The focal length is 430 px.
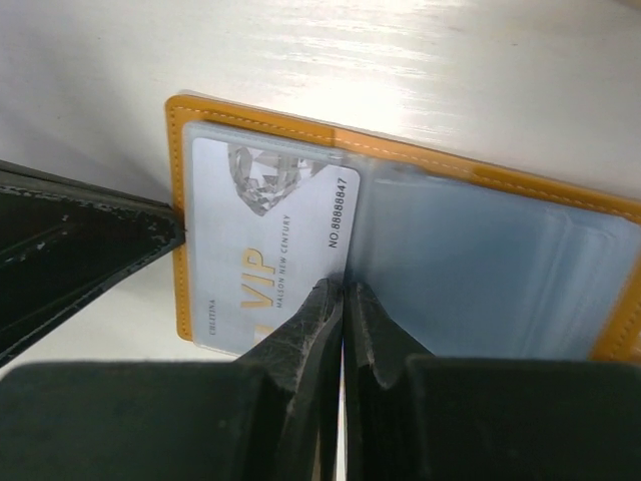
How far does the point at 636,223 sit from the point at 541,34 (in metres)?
0.058

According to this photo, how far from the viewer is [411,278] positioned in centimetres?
13.9

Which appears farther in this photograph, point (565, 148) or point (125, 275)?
point (125, 275)

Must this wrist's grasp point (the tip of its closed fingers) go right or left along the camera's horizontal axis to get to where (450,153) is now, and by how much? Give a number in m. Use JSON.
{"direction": "right", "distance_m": 0.030}

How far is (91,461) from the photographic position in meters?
0.030

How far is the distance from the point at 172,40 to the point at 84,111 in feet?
0.165

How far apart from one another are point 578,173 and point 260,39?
100mm

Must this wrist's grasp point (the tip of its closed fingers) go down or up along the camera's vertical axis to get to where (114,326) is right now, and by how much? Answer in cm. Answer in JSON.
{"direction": "down", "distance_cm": 2.5}

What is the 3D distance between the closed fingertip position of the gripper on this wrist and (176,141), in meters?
0.078

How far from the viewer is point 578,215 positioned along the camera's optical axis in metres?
0.116

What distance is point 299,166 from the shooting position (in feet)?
0.450

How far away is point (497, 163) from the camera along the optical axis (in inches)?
4.79

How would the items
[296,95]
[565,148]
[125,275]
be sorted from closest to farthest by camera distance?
[565,148]
[296,95]
[125,275]

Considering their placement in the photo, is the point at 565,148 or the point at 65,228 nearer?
the point at 565,148

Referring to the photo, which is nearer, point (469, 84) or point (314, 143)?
point (469, 84)

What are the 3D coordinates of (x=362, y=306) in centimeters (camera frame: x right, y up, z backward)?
(1.1, -1.8, -11.6)

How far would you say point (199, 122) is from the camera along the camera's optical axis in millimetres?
146

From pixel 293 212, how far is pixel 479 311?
0.224 feet

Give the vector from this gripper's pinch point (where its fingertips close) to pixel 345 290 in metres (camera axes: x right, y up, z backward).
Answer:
(0.001, 0.001, 0.003)

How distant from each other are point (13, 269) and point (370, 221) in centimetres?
10.8

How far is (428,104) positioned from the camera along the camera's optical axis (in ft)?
0.398

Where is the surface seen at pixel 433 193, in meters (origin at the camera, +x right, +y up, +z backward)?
(0.034, 0.014, -0.127)

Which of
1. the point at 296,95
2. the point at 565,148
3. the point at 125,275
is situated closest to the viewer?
the point at 565,148

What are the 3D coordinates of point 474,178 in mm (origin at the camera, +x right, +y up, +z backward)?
(45, 18, -124)

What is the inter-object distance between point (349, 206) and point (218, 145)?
4.7 cm

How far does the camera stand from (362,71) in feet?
0.406

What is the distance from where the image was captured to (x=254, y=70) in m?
0.135
